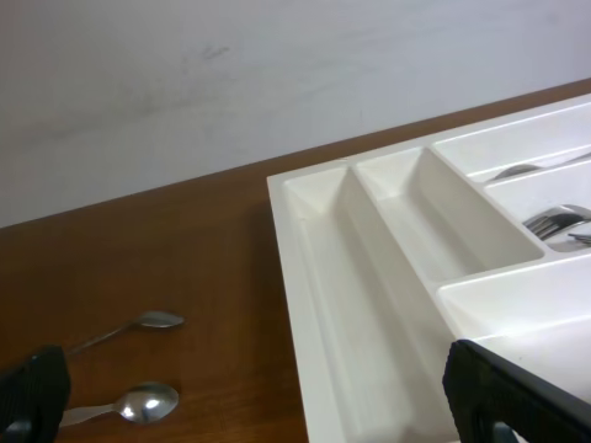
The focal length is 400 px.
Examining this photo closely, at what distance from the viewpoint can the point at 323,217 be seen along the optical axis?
44.0cm

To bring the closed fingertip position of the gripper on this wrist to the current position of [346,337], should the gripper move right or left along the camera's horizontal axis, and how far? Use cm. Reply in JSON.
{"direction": "right", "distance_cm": 4.7}

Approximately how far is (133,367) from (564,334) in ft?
1.03

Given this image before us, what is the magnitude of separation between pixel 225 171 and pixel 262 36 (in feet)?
0.65

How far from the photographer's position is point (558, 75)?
0.60 m

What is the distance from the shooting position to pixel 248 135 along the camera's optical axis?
589 millimetres

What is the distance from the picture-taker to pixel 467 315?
27.3cm

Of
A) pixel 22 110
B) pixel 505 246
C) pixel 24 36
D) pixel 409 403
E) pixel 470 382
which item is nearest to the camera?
pixel 470 382

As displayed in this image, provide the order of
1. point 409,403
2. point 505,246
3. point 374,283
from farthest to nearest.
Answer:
point 374,283
point 505,246
point 409,403

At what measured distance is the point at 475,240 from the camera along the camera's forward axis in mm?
347

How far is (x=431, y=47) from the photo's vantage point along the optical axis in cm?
55.9

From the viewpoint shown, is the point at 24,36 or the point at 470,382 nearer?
the point at 470,382

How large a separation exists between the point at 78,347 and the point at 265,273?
0.606 feet

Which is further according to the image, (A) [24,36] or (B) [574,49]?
(B) [574,49]

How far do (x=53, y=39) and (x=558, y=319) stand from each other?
0.61m

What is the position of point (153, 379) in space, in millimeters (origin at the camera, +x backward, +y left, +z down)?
(-303, 112, 124)

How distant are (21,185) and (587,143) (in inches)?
29.45

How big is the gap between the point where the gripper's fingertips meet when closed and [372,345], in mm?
215

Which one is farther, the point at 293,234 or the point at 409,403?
the point at 293,234

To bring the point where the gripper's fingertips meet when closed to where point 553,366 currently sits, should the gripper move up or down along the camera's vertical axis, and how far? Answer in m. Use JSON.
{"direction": "down", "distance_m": 0.054}

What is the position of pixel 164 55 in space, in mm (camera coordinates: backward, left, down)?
(-519, 176, -222)

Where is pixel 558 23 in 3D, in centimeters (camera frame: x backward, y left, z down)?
(-56.6, -35.1, -26.6)

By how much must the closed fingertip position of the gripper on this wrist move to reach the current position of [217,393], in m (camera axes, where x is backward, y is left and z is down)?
(-0.188, 0.047, 0.090)

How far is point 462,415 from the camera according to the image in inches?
3.63

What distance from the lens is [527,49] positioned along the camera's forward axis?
578mm

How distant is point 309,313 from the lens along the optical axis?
265 mm

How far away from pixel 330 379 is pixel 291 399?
0.207 feet
